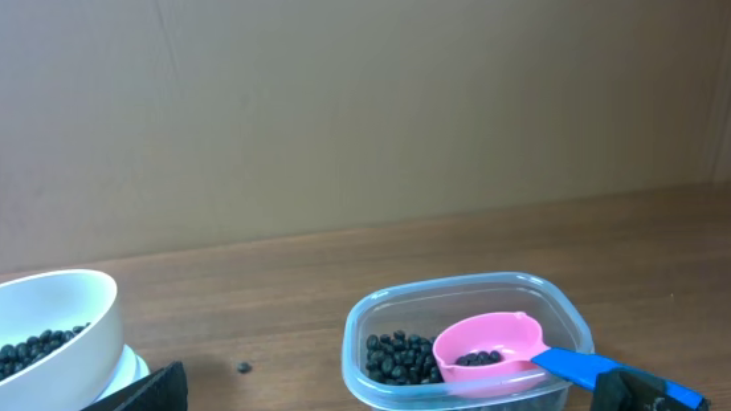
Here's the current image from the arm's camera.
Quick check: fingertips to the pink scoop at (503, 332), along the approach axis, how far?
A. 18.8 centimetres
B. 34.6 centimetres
A.
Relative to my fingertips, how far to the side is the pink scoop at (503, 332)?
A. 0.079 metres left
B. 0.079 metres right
B.
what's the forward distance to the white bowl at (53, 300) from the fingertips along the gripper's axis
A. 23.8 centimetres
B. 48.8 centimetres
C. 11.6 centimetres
A.
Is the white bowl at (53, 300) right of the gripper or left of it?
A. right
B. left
B.
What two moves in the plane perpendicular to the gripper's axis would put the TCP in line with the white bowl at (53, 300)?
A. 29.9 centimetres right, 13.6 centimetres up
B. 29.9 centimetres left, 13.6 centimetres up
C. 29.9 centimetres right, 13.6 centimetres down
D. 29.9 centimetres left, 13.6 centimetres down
D.
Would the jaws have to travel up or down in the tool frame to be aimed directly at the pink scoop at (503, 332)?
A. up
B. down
B.
